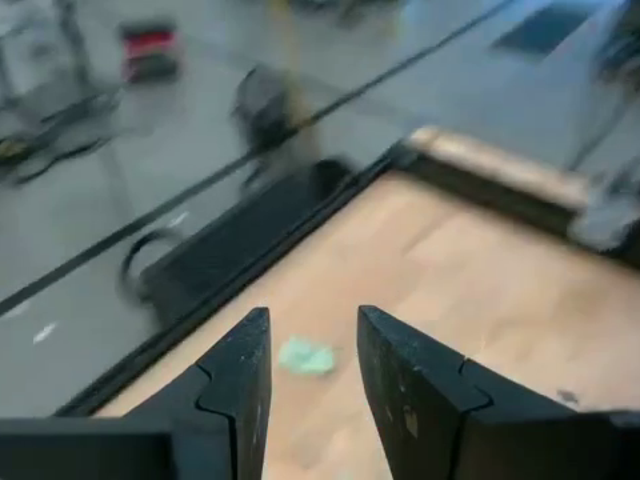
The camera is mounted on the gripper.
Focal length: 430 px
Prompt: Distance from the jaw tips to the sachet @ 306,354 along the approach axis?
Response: 30.6 centimeters forward.

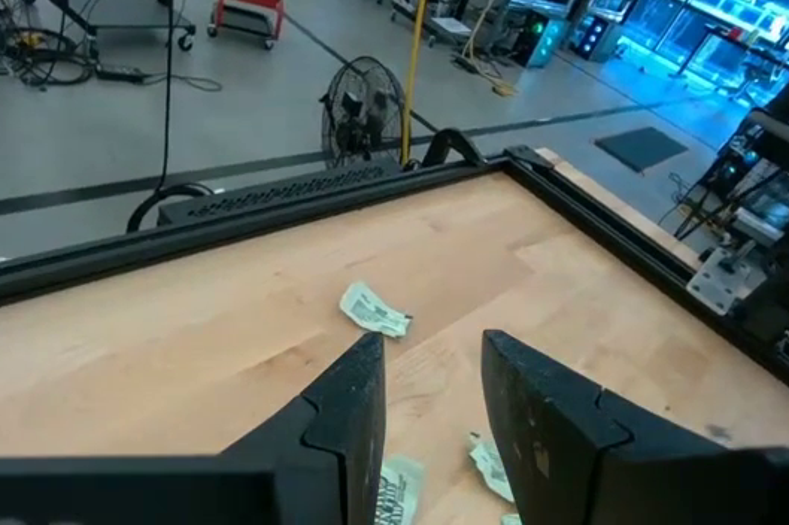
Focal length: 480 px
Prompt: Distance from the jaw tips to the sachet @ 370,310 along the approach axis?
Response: 26.3 centimeters forward.

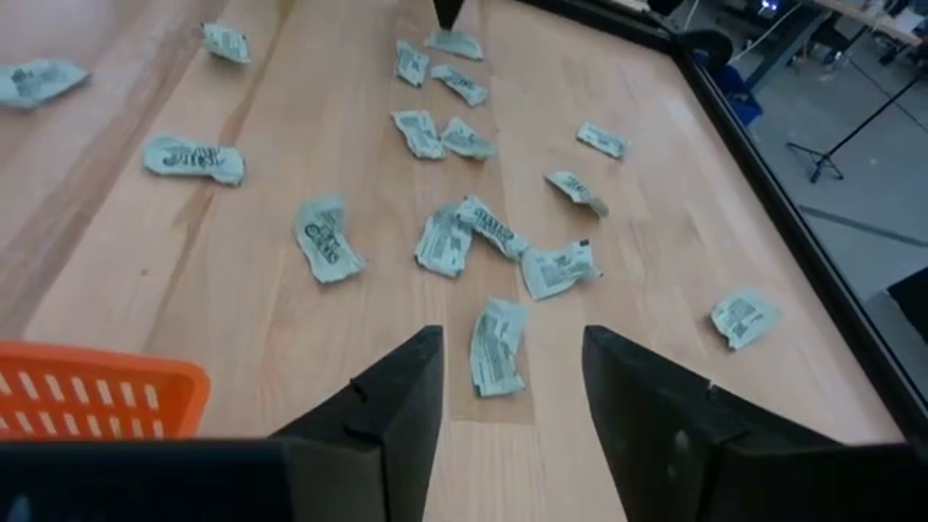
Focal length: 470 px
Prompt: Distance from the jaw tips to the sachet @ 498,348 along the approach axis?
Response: 13.0 centimeters forward.

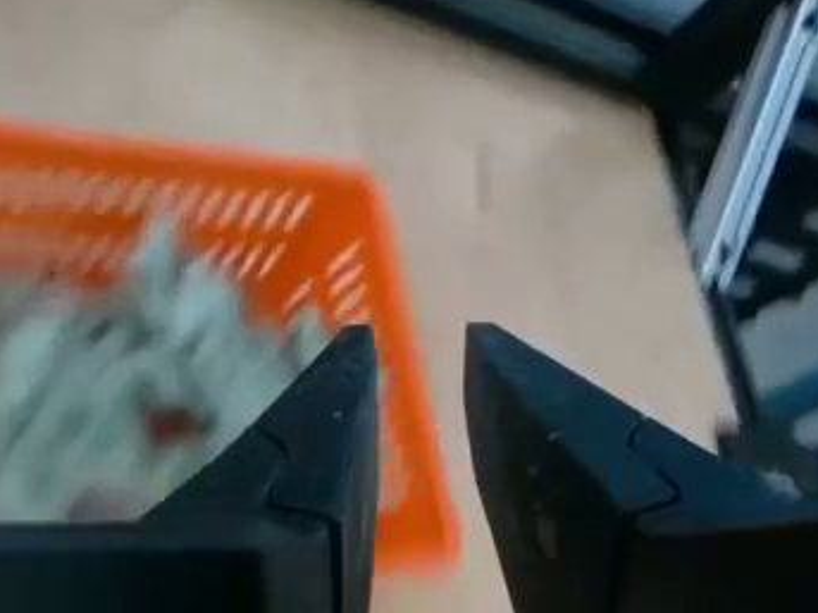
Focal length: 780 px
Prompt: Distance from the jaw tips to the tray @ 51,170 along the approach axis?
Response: 9.3 centimeters forward.

